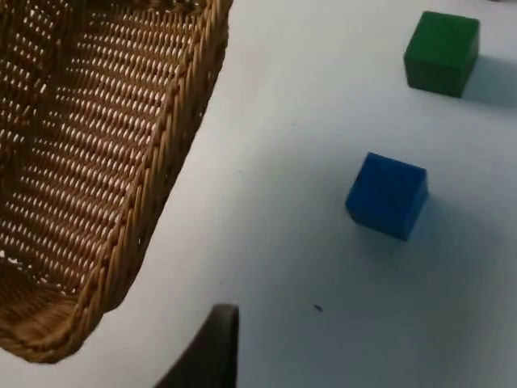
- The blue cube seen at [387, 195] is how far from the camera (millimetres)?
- 396 millimetres
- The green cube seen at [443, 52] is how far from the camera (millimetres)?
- 426 millimetres
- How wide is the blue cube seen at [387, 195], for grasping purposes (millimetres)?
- 63 millimetres
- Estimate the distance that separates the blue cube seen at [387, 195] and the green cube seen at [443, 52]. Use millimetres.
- 138 millimetres
